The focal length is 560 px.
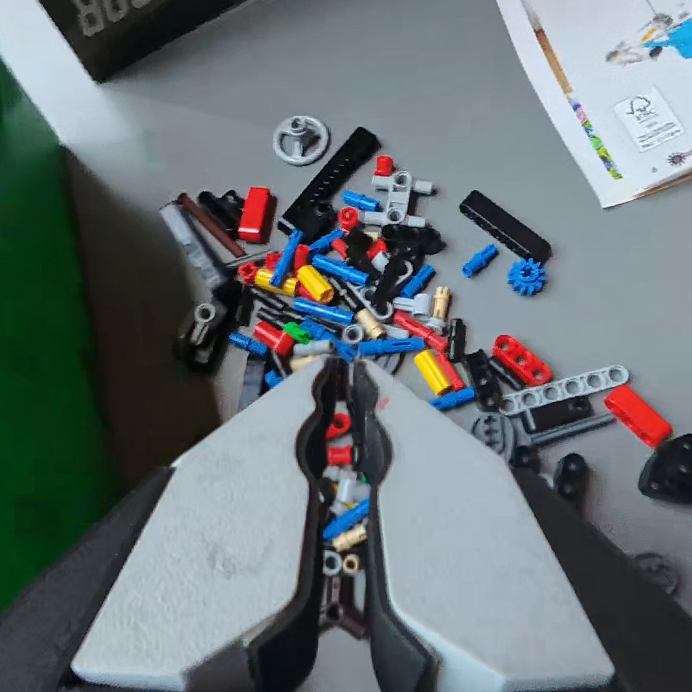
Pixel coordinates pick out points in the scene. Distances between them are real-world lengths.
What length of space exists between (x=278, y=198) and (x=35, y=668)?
0.684 ft

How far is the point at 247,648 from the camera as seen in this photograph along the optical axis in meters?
0.06

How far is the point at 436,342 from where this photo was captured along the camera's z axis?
8.25 inches

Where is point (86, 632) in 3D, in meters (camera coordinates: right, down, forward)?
(-0.032, 0.036, 0.065)

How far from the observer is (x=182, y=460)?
0.314 feet

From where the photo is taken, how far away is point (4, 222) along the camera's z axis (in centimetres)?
18.1

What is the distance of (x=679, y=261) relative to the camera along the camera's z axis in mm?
215

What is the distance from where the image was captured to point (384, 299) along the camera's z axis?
0.21m

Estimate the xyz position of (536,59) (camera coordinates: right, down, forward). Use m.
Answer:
(0.080, -0.117, 0.250)

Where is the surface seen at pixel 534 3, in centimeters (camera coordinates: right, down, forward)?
(7.9, -14.1, 25.5)

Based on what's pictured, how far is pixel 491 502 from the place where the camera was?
0.09 meters

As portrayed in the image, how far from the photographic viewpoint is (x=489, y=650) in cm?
6.2

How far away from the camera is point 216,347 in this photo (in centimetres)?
22.0
